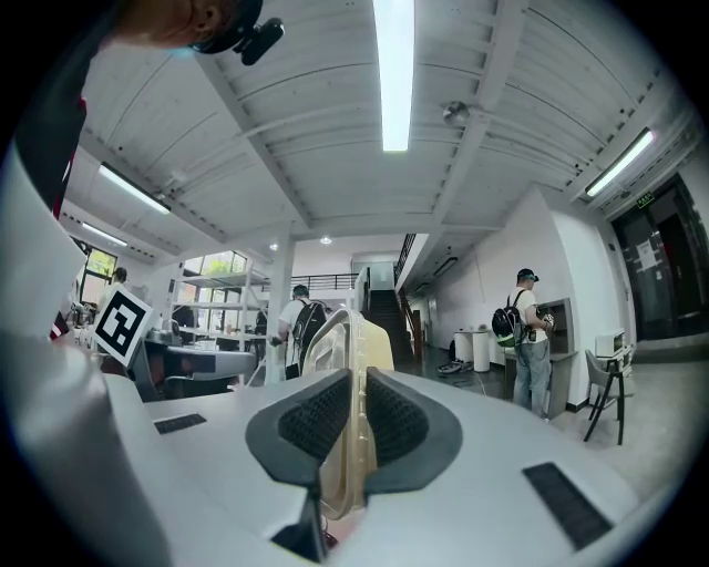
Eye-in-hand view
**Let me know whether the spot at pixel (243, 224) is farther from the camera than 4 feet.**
yes

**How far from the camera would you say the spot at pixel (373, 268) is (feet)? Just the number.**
31.6

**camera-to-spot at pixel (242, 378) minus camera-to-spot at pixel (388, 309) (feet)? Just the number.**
-17.4

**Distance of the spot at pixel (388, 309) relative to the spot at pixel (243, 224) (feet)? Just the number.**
19.6

